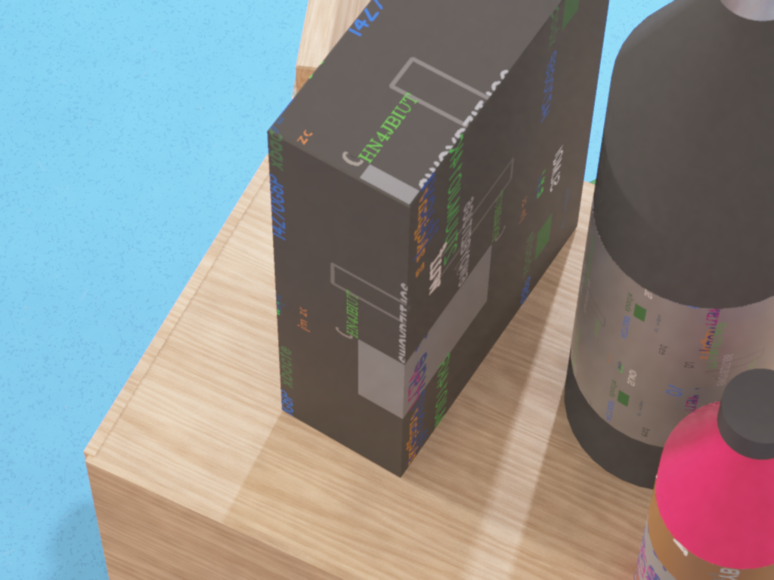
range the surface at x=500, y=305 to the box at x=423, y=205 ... 18.6 centimetres
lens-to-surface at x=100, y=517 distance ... 113.4 centimetres
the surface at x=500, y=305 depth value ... 109.1 centimetres
